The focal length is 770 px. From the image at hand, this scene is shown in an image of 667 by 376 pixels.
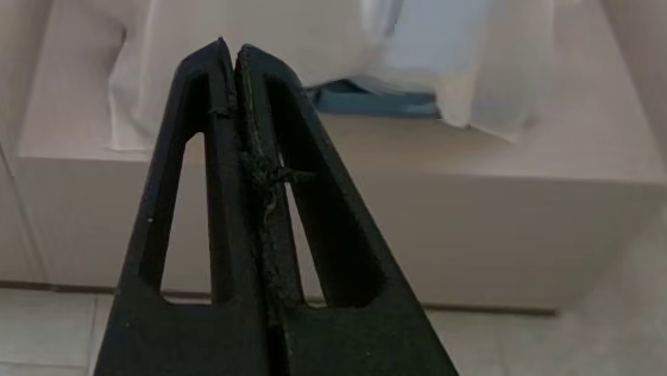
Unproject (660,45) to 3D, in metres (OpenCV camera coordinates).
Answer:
(0.403, -0.184, 1.069)

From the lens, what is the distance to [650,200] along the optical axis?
1084mm

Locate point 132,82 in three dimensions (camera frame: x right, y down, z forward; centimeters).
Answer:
(-25.4, -13.2, 94.5)

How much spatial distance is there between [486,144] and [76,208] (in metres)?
0.553

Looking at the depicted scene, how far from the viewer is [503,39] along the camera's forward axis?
2.992ft

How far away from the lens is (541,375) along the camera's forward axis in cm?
133.2

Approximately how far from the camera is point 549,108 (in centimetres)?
108.9

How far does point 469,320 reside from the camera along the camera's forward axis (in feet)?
4.460

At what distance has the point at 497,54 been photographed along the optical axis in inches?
36.26

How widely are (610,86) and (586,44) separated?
74 millimetres

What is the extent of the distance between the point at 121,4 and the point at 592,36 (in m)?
0.664

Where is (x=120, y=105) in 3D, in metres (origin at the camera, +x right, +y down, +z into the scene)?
(-0.279, -0.107, 0.979)

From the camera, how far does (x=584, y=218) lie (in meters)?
1.113

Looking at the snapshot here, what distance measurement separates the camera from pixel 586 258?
3.979 ft

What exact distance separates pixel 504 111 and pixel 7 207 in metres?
0.671

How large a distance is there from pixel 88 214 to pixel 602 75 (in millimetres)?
730

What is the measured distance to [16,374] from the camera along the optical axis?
118.4cm
